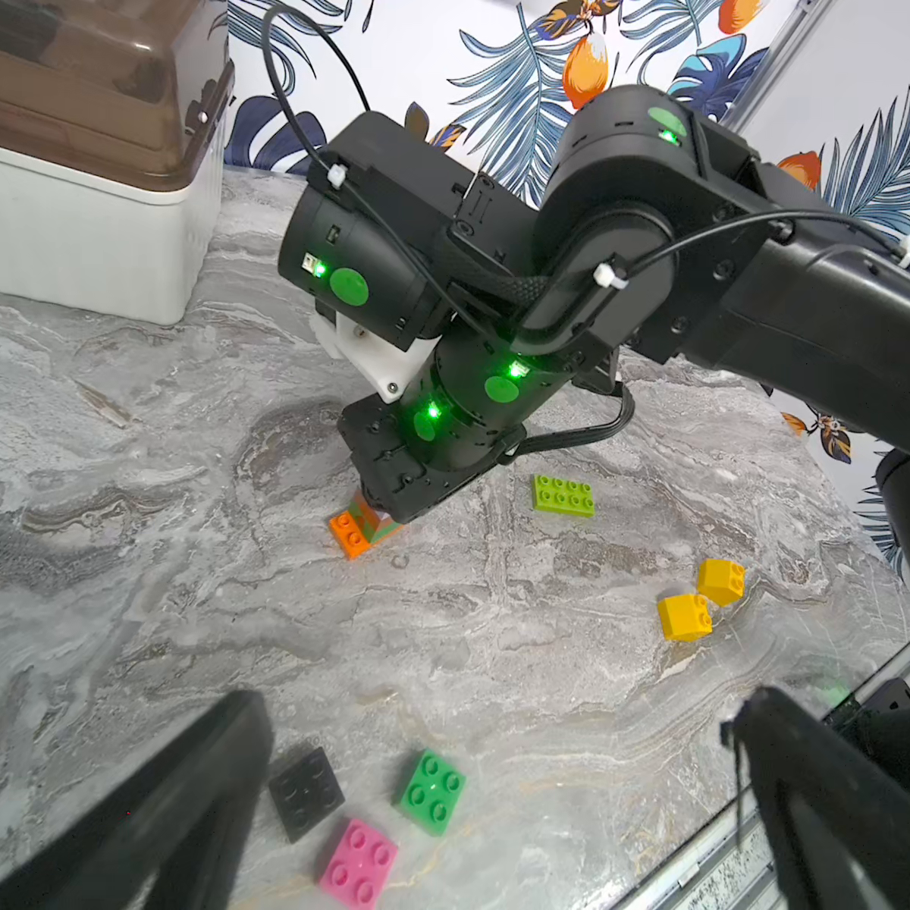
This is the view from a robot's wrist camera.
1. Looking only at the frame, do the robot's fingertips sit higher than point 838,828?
Yes.
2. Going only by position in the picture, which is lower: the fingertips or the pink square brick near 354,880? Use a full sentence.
The pink square brick near 354,880 is lower in the picture.
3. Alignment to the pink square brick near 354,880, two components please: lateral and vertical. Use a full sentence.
Centering the claw on the pink square brick near 354,880 means moving it 8.4 cm to the left and 24.3 cm down.
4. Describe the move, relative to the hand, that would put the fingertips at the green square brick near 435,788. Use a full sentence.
Getting the fingertips onto the green square brick near 435,788 requires moving 4.4 cm to the left, 23.7 cm down and 12.4 cm forward.
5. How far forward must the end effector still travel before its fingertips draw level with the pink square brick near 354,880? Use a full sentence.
Along the tool axis, the pink square brick near 354,880 sits beyond the tool tip by 8.2 cm.
